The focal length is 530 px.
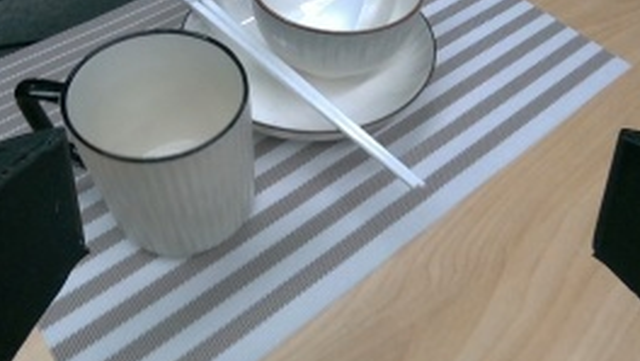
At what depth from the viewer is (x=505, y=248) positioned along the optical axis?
0.321 metres

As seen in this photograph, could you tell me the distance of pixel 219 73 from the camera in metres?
0.279

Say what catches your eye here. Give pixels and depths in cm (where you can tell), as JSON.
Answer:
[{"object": "striped placemat", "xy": [277, 265], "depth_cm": 30.5}, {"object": "white ribbed mug", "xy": [161, 146]}, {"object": "plate", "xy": [398, 73], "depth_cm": 37.8}]

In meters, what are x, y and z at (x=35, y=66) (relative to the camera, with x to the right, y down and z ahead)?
(-0.214, -0.086, 0.385)

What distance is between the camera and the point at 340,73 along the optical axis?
1.146 ft

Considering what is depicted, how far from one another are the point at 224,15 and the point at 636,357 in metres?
0.329

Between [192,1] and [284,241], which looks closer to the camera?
[284,241]

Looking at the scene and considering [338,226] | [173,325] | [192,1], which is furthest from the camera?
[192,1]

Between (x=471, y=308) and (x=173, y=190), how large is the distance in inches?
6.91

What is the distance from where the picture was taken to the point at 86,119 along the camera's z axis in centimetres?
25.8

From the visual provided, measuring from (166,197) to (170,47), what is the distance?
0.084 m

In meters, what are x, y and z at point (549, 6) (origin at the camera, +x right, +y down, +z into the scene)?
(0.201, -0.154, 0.463)

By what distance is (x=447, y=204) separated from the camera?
337mm

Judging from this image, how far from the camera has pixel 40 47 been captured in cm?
39.7

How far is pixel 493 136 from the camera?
0.372 m

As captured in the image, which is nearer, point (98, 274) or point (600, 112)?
point (98, 274)

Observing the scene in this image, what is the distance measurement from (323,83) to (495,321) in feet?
0.608

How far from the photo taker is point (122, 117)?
0.288 metres
